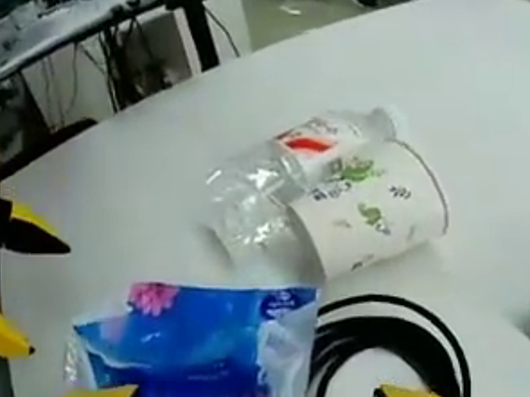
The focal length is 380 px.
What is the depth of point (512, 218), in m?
0.232
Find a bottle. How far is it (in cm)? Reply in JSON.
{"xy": [252, 189], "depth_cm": 24.7}
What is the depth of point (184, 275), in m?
0.263
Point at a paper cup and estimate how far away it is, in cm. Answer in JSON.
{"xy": [379, 205], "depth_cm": 19.9}
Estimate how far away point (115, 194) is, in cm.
35.5
